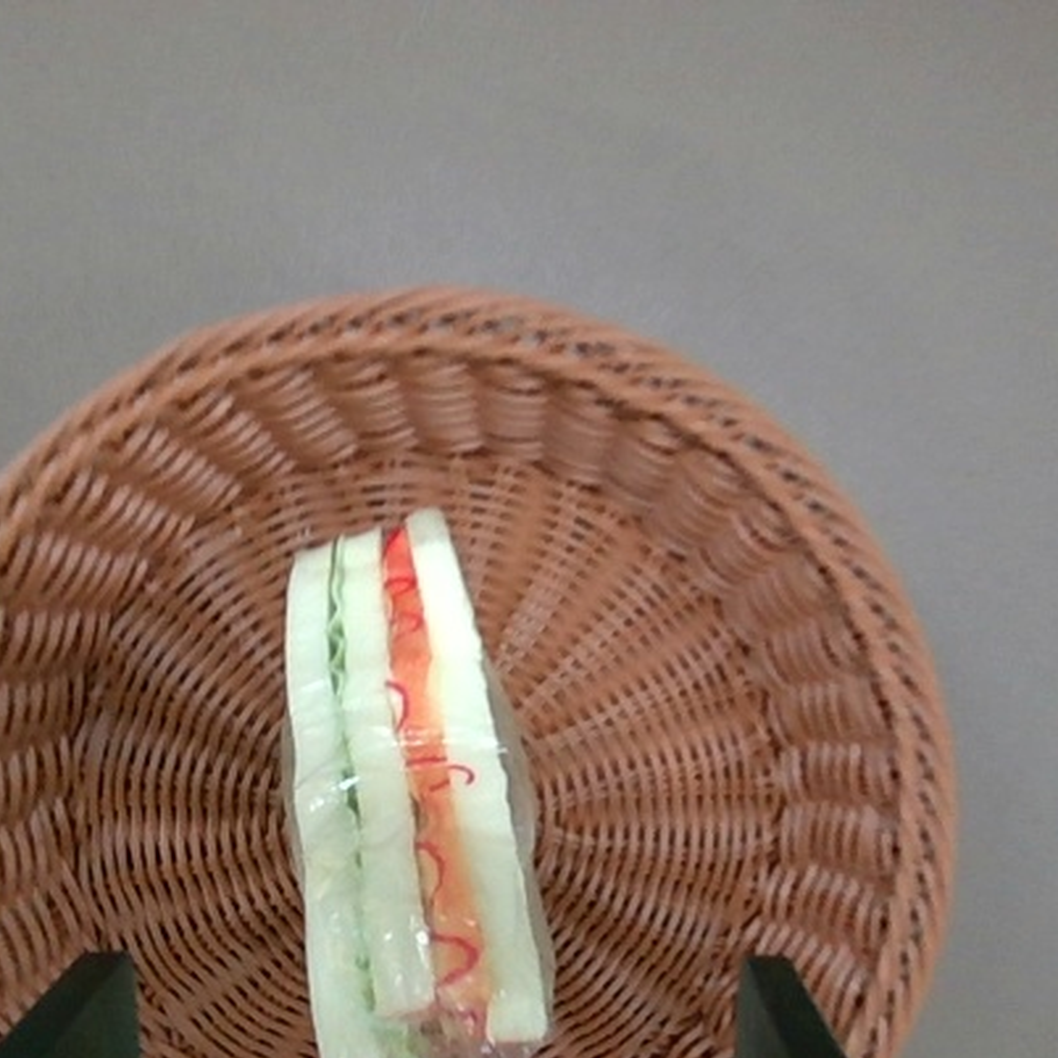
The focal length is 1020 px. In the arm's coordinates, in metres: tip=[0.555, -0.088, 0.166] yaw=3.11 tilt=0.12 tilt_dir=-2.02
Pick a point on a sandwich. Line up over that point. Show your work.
Sandwich: at (414, 825)
Where the gripper would land: (449, 883)
Error right in the image ~ -0.007 m
Error up in the image ~ 0.012 m
Image right, in the arm's axes = (cos(yaw), sin(yaw)) = (cos(3.11), sin(3.11)) = (-1.000, 0.032)
Image up, in the arm's axes = (-sin(yaw), cos(yaw)) = (-0.032, -1.000)
Move = error right * image right + error up * image up = -0.007 * (-1.000, 0.032) + 0.012 * (-0.032, -1.000) = (0.007, -0.012) m
New position = tip + move = (0.555, -0.088) + (0.007, -0.012) = (0.562, -0.100) m
Distance to move = sqrt(0.007**2 + (-0.012)**2) = 0.014 m
Already lined up (within 0.02 m)? 0.014 < 0.02, so yes
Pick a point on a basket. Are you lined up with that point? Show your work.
Basket: at (780, 661)
Where the gripper would land: (449, 883)
Error right in the image ~ 0.098 m
Error up in the image ~ 0.038 m
Image right, in the arm's axes = (cos(yaw), sin(yaw)) = (cos(3.11), sin(3.11)) = (-1.000, 0.032)
Image up, in the arm's axes = (-sin(yaw), cos(yaw)) = (-0.032, -1.000)
Move = error right * image right + error up * image up = 0.098 * (-1.000, 0.032) + 0.038 * (-0.032, -1.000) = (-0.099, -0.035) m
New position = tip + move = (0.555, -0.088) + (-0.099, -0.035) = (0.456, -0.123) m
Distance to move = sqrt((-0.099)**2 + (-0.035)**2) = 0.105 m
Lined up (within 0.02 m)? 0.105 >= 0.02, so no
